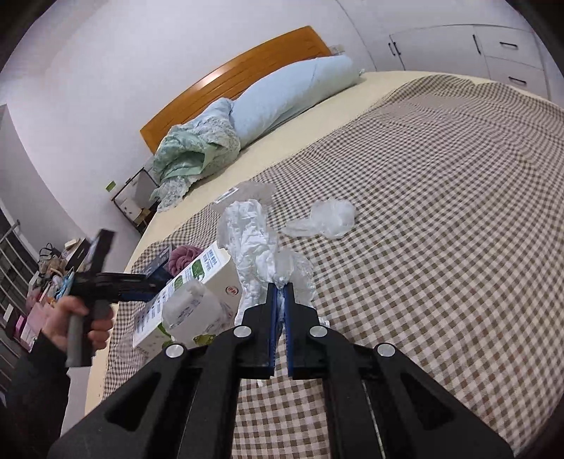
- pixel of the wooden headboard: 232,78
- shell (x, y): Not in frame
- pixel of the blue pillow: 292,95
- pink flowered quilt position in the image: Not visible
- the point at 120,140–the point at 241,333 distance: 2186 mm
